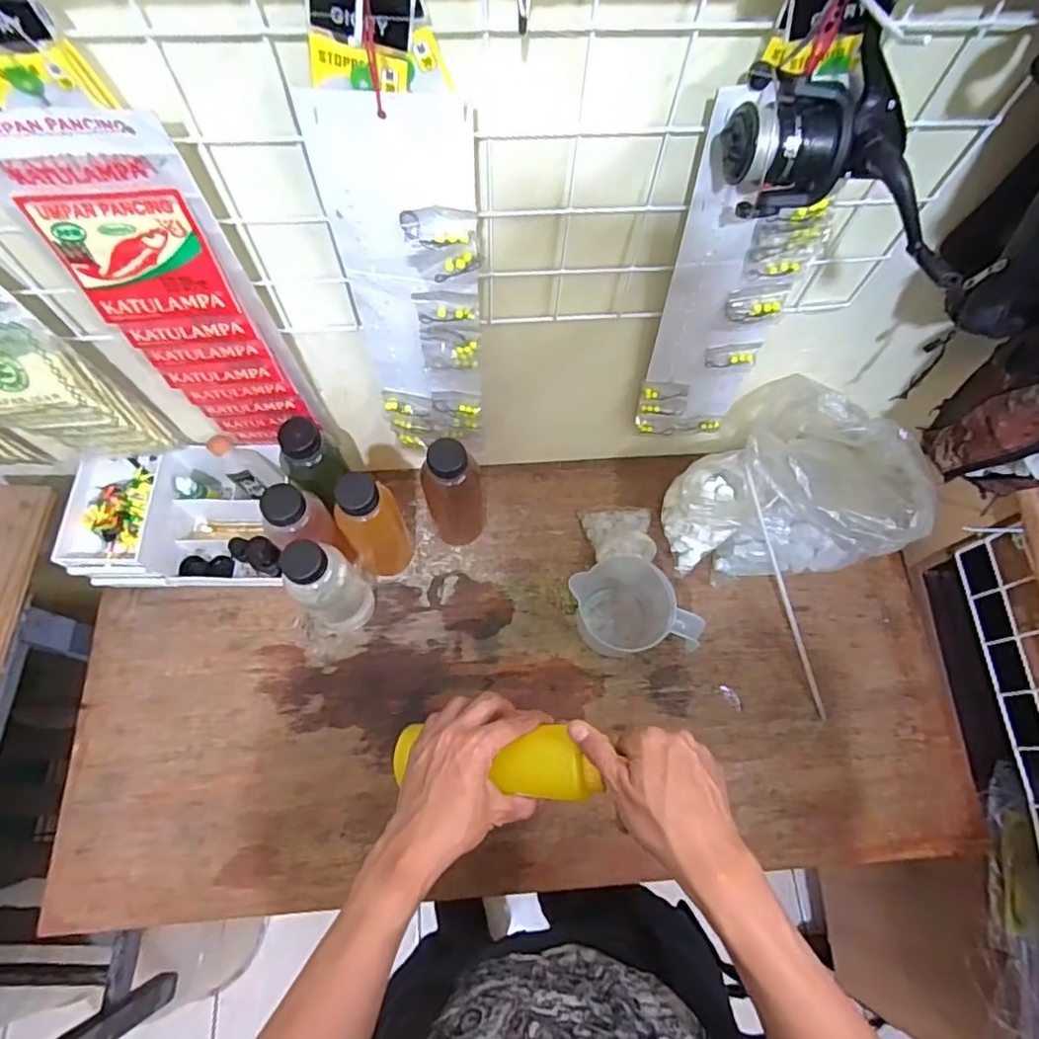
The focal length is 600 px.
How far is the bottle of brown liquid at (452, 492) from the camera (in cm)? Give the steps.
Edge pixels: (440, 437), (467, 544)
True size ~ 12.6 cm
Size in pixels = sqrt((467 - 440)**2 + (544 - 437)**2) = 110 px
Depth = focal length * true size / size in pixels = 600 * 12.6 / 110 = 68.7 cm
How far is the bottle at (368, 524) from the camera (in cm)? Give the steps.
Edge pixels: (343, 474), (402, 572)
True size ~ 12.6 cm
Size in pixels = sqrt((402 - 343)**2 + (572 - 474)**2) = 114 px
Depth = focal length * true size / size in pixels = 600 * 12.6 / 114 = 66.3 cm
